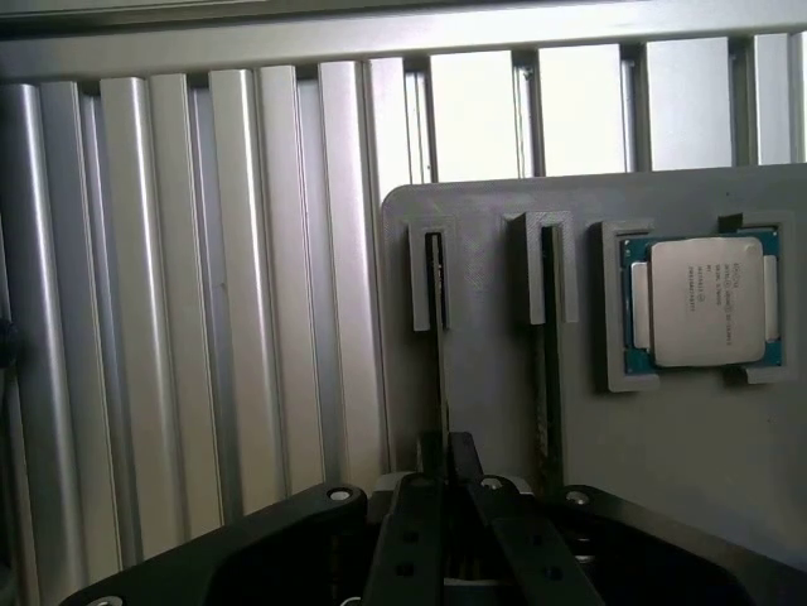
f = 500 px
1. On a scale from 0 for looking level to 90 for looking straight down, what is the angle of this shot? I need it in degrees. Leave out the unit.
89
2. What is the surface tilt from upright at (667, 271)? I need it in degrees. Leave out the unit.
89
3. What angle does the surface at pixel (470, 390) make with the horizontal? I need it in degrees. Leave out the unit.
1
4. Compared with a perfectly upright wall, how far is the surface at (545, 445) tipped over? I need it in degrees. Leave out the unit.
11
